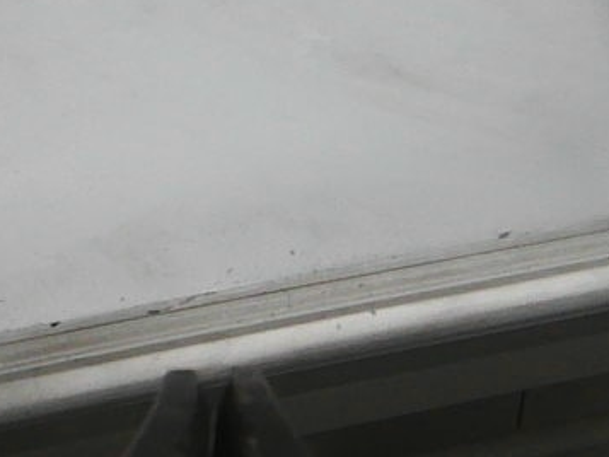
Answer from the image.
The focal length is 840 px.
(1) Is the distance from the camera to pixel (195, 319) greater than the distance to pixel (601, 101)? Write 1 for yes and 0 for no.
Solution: 0
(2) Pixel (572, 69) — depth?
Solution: 23.6 centimeters
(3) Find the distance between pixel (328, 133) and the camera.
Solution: 22.4 centimeters
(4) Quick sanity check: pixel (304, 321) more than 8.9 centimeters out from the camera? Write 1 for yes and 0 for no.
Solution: 1
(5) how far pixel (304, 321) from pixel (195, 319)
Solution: 2.5 centimeters
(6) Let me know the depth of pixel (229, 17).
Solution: 22.4 centimeters
